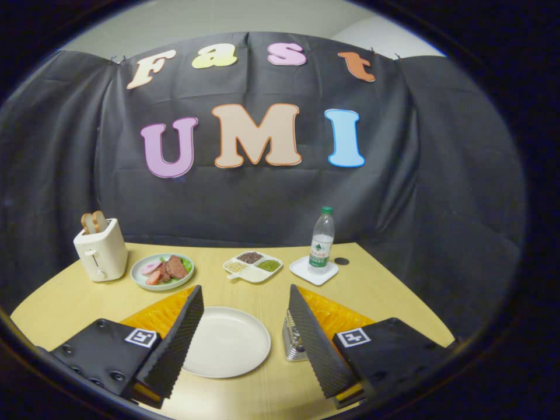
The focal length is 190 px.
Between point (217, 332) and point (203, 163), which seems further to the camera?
point (203, 163)

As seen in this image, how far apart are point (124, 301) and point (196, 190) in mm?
581

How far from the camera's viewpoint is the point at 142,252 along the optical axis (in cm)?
60.0

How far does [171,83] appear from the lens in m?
0.613

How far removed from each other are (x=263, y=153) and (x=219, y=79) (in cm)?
47.9

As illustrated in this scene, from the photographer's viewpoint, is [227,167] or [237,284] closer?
[237,284]

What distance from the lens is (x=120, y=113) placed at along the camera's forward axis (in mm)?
599

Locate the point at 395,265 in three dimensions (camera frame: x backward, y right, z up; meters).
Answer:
(-0.870, 0.645, -0.332)

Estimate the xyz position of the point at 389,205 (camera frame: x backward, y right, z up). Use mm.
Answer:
(-803, 522, 29)

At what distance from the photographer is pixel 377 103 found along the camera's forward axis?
0.729m

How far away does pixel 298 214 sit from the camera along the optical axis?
0.826m

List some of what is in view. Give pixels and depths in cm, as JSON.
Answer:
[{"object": "pale wood-grain counter", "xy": [376, 291], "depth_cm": 45.4}, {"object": "toaster", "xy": [101, 254], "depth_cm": 34.2}, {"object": "cutlery holder", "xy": [293, 344], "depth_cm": 22.5}, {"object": "cream plate", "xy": [227, 341], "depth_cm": 26.6}]

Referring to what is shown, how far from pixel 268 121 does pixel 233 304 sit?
76.7 cm

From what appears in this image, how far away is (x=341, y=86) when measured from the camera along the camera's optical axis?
0.706 meters

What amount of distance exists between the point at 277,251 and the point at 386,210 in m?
0.553

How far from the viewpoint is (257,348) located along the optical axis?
25.4 centimetres

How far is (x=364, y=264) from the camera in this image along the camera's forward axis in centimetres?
63.7

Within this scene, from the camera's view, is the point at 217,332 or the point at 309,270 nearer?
the point at 217,332
